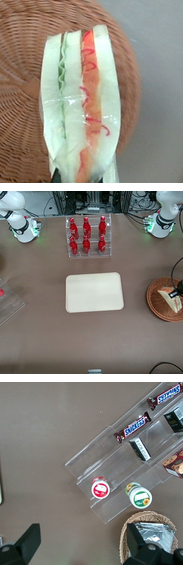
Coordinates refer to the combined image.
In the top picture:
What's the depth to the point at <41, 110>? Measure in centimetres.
35.5 centimetres
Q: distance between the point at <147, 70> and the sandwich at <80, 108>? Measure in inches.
9.7 inches
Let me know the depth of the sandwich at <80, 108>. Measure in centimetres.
15.2 centimetres
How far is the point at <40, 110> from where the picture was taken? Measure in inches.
14.0 inches
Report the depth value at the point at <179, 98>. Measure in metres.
0.387 metres
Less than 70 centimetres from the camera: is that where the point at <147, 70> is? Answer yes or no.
yes
